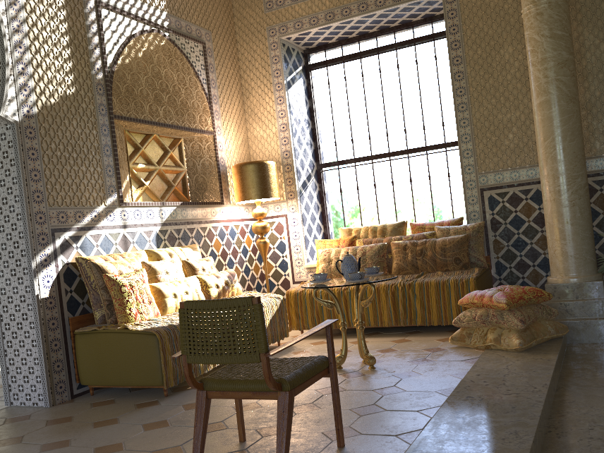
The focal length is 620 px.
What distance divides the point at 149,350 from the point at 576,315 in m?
5.29

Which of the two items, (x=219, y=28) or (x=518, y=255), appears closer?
(x=518, y=255)

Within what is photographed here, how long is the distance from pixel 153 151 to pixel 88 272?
105 inches

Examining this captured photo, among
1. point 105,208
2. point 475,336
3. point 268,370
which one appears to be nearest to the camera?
point 268,370

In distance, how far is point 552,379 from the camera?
571 cm

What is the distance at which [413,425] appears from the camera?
4776 millimetres

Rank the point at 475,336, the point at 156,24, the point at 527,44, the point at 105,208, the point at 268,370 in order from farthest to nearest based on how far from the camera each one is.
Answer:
1. the point at 156,24
2. the point at 527,44
3. the point at 105,208
4. the point at 475,336
5. the point at 268,370

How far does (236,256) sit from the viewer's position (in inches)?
411

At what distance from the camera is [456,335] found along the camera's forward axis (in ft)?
24.5

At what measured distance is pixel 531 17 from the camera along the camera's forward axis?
8309mm

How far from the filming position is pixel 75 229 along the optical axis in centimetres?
731

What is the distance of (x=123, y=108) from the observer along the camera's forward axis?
8.33 meters

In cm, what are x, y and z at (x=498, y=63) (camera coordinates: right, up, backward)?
(290, 240, -934)

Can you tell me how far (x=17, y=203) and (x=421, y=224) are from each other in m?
5.82

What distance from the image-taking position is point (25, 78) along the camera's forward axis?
6917mm

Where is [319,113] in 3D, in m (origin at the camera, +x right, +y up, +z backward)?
(0.33, 2.16, -12.09)

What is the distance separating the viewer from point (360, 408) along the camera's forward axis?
17.6 ft

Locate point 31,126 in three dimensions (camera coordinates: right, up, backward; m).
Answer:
(-3.00, 1.10, -6.91)

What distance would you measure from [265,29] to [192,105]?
7.31 feet

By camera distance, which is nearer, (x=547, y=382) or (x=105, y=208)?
(x=547, y=382)

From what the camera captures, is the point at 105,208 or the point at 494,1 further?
the point at 494,1

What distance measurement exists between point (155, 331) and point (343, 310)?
337cm

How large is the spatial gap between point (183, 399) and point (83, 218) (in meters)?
2.58
